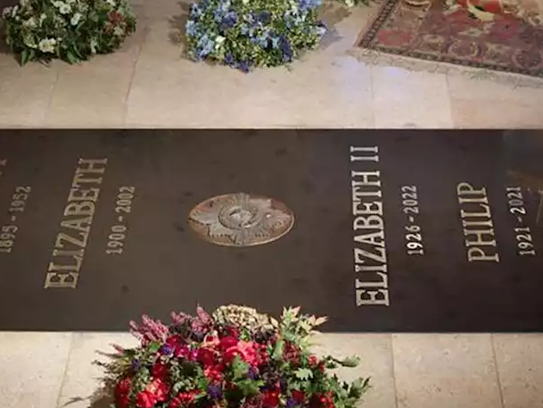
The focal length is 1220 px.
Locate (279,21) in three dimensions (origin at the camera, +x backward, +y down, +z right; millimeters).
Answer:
(-5698, -848, 37)

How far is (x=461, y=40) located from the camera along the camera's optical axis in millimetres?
5806

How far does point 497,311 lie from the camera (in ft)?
13.5

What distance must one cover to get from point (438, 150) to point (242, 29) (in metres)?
1.21

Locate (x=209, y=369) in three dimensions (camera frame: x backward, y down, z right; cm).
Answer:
(-349, 47, -18)

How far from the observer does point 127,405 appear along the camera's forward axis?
348 centimetres

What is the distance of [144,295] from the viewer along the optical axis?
4.20 metres

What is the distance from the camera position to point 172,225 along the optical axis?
4539 mm

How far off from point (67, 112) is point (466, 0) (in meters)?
2.10

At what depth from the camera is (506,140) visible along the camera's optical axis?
503 cm

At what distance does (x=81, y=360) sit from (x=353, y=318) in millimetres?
910

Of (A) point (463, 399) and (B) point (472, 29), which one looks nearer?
(A) point (463, 399)

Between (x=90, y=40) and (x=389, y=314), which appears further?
(x=90, y=40)

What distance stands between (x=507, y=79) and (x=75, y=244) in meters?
2.18

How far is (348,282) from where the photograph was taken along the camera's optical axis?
4247mm

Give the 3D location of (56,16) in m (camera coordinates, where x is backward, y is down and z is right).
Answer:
(-5.68, -0.87, -1.00)

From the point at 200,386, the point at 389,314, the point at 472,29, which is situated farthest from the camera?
the point at 472,29

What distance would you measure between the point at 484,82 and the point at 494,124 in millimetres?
384

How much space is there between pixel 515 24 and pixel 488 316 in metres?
2.28

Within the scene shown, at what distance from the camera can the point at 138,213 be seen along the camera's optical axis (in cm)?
461

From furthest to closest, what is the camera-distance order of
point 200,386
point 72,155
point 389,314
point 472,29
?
point 472,29, point 72,155, point 389,314, point 200,386

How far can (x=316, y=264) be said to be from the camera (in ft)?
14.2
